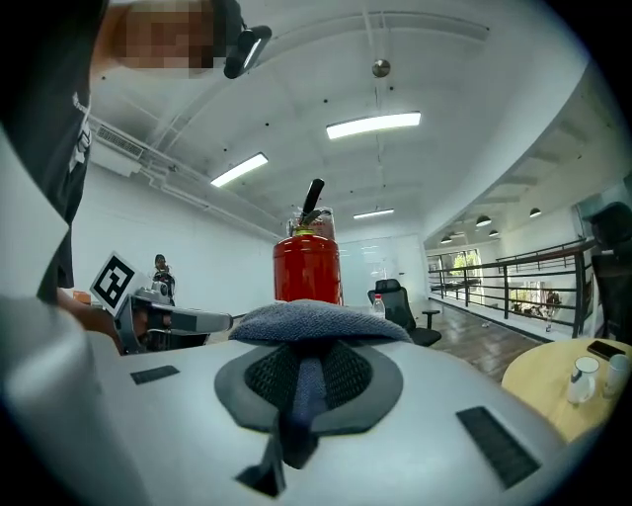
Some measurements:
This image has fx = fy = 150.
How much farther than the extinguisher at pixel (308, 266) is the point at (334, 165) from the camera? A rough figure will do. The point at (334, 165) is 10 feet farther back.
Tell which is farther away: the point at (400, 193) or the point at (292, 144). The point at (400, 193).
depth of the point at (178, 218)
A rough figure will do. Around 9 feet.
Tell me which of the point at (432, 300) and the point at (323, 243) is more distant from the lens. The point at (432, 300) sits farther back.
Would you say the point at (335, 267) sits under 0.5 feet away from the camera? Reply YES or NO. NO
